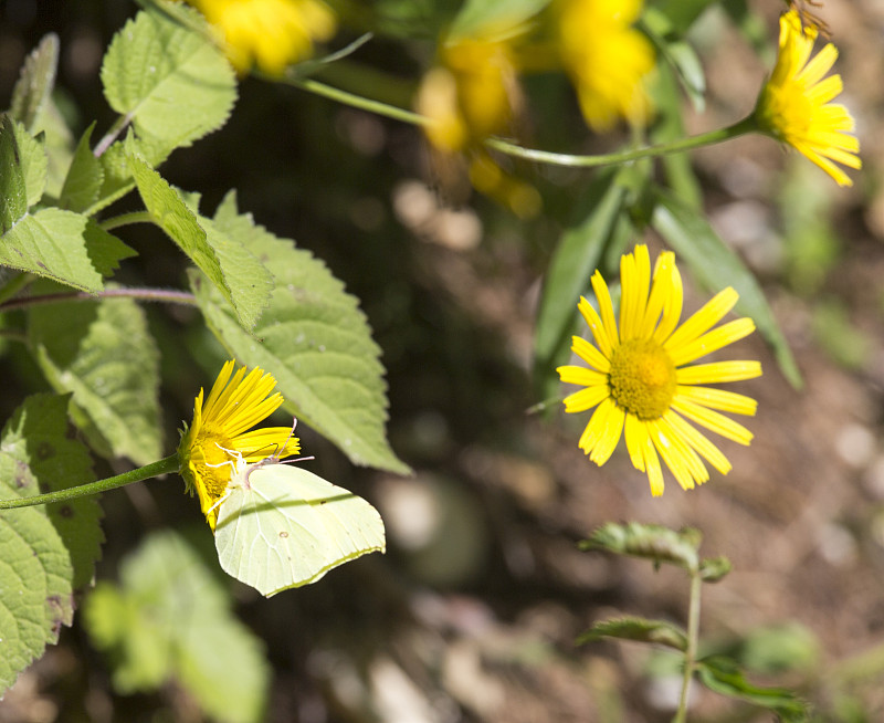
the green leaf located at (308, 344) camera depth ... 0.21 meters
range to the yellow flower center located at (642, 378) ... 0.21 meters
depth to the point at (301, 490) ... 0.19 meters
depth at the point at (186, 358) ... 0.29 meters
viewer distance to the point at (155, 69) ... 0.21 meters
the point at (632, 273) depth estimate ... 0.21 meters
direct distance the point at (155, 69)–the green leaf located at (308, 344) ... 0.05 meters
